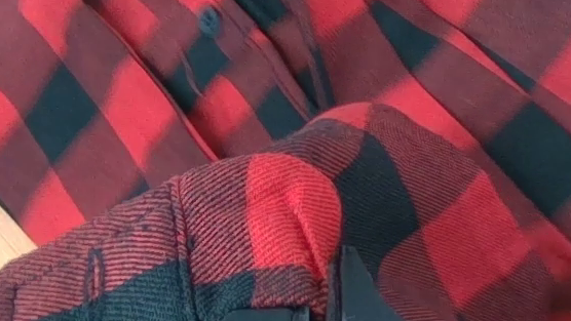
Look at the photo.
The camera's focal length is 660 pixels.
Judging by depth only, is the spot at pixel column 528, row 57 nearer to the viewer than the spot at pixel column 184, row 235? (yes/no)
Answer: No.
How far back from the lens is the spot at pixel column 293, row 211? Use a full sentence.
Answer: The spot at pixel column 293, row 211 is at a depth of 119mm.
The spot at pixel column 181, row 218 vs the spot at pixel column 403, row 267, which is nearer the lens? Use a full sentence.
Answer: Of the spot at pixel column 181, row 218 and the spot at pixel column 403, row 267, the one in front from the camera's view is the spot at pixel column 181, row 218.
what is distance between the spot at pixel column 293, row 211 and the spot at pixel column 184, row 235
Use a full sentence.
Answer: The estimated distance from the spot at pixel column 184, row 235 to the spot at pixel column 293, row 211 is 19mm.
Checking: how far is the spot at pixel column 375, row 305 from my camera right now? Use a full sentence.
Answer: The distance from the camera to the spot at pixel column 375, row 305 is 102mm.
